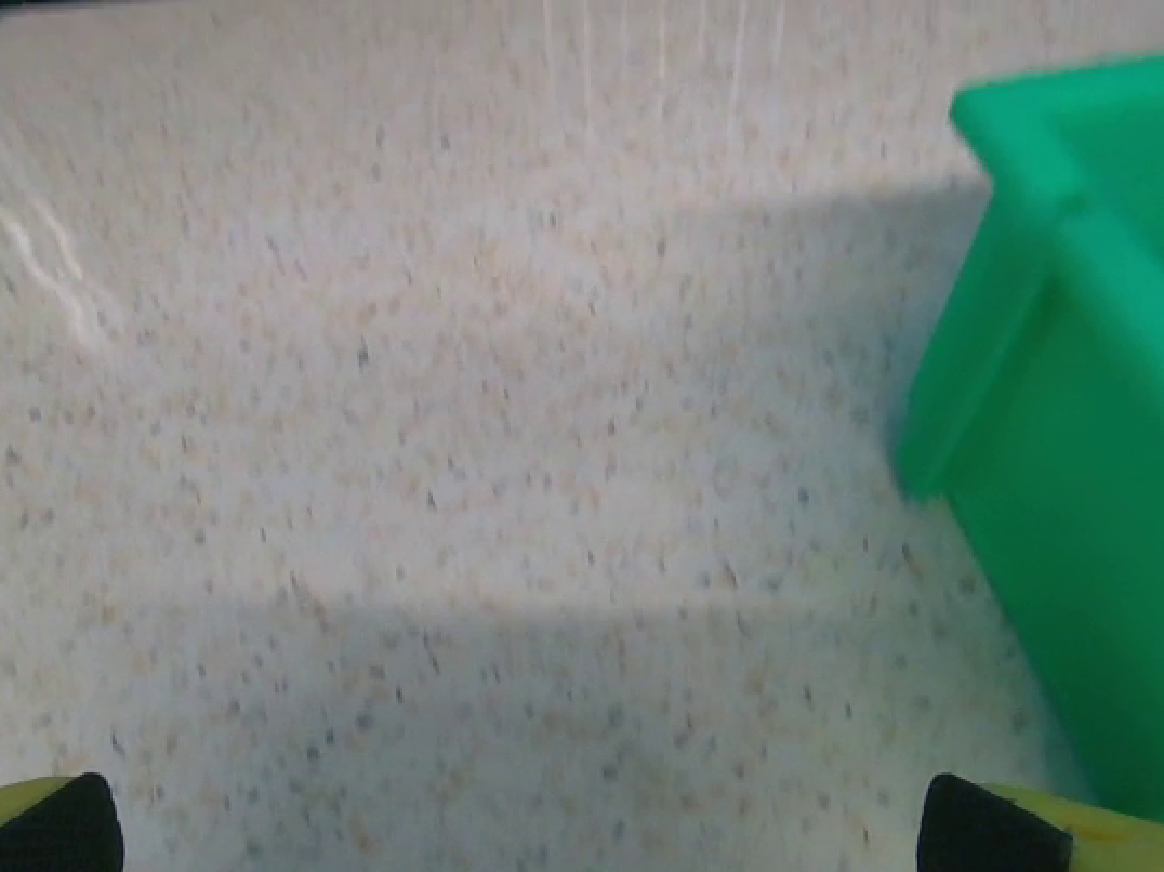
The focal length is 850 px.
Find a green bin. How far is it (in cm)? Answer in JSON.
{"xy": [1052, 416], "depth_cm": 14.4}
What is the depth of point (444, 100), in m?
0.32
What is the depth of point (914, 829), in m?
0.16
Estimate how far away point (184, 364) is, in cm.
25.2
